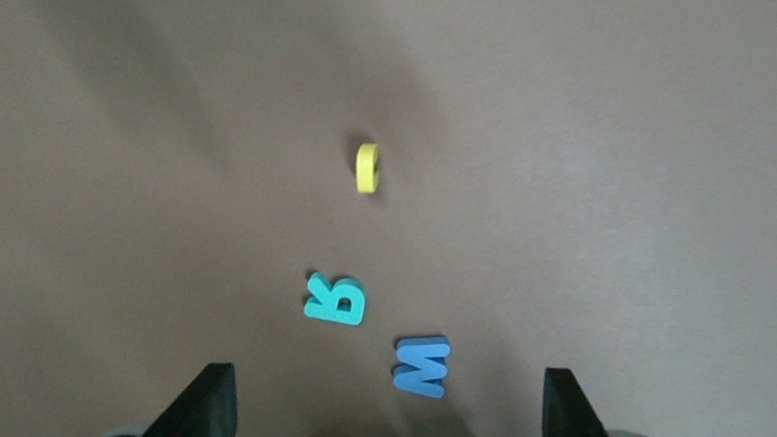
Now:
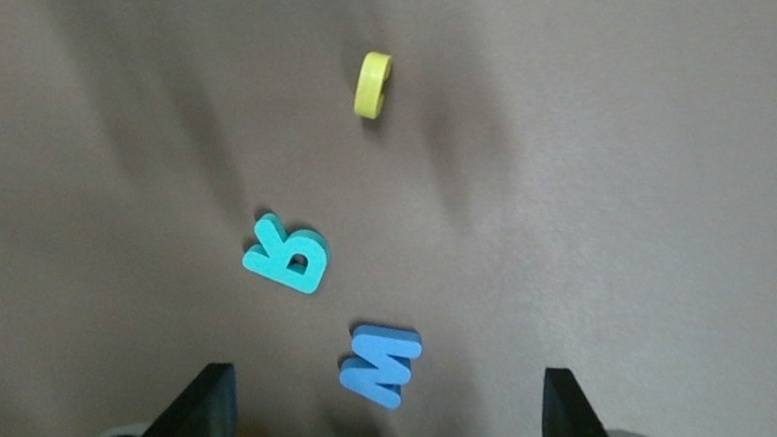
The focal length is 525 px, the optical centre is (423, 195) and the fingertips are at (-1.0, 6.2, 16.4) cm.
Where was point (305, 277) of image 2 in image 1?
[352, 313]
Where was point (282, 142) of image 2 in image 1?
[312, 219]
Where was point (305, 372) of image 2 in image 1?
[368, 384]
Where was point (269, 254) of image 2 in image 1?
[321, 302]
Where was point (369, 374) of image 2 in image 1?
[415, 375]
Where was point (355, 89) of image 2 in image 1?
[355, 174]
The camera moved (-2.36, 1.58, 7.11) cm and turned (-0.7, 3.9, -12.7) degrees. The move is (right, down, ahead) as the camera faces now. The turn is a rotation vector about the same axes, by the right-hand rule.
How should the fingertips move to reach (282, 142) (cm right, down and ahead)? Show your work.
In image 1: (312, 219)
Lens distortion: small
With the camera's turn undone = (312, 219) rotated by (0.7, -3.9, 12.7) degrees = (272, 184)
Disparity in y = 184 - 142 = 42 px
Pixels from centre = 184 - 195 = -11 px
Depth = (focal length · move down - pixels from centre · move ahead) / disparity = (525 · 1.58 - (-11) · 7.11) / 42 = (829.5 - (-78.21)) / 42 = 907.71 / 42 = 21.6 cm
Right of the camera = (x - centre x) · depth / focal length = (282 - 423) · 21.6 / 525 = -5.8 cm
Down from the camera = (y - centre y) · depth / focal length = (142 - 195) · 21.6 / 525 = -2.2 cm
From the fingertips = (right, down, depth) - fingertips = (-5.8, -2.2, 21.6) - (-1.0, 6.2, 16.4) = (-4.8, -8.4, 5.2) cm
Between the fingers? no
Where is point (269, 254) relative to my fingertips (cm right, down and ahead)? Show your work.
In image 1: (321, 302)
Lens distortion: small
With the camera's turn undone = (321, 302) rotated by (0.7, -3.9, 12.7) degrees = (263, 268)
Disparity in y = 268 - 254 = 14 px
Pixels from centre = 268 - 195 = 73 px
Depth = (focal length · move down - pixels from centre · move ahead) / disparity = (525 · 1.58 - 73 · 7.11) / 14 = (829.5 - 519.03) / 14 = 310.47 / 14 = 22.2 cm
Right of the camera = (x - centre x) · depth / focal length = (269 - 423) · 22.2 / 525 = -6.5 cm
Down from the camera = (y - centre y) · depth / focal length = (254 - 195) · 22.2 / 525 = 2.5 cm
From the fingertips = (right, down, depth) - fingertips = (-6.5, 2.5, 22.2) - (-1.0, 6.2, 16.4) = (-5.5, -3.7, 5.8) cm
Between the fingers? no
